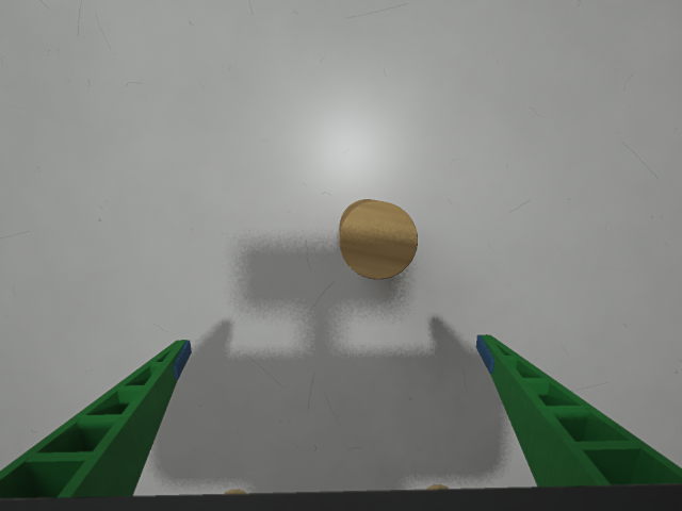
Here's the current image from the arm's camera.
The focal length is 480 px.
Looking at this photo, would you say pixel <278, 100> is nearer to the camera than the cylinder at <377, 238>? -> nope
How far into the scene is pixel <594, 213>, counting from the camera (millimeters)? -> 270
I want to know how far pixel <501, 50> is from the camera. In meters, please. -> 0.26
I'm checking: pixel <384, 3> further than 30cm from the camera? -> nope
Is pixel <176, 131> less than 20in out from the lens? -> yep
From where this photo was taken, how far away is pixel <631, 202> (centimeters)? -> 27
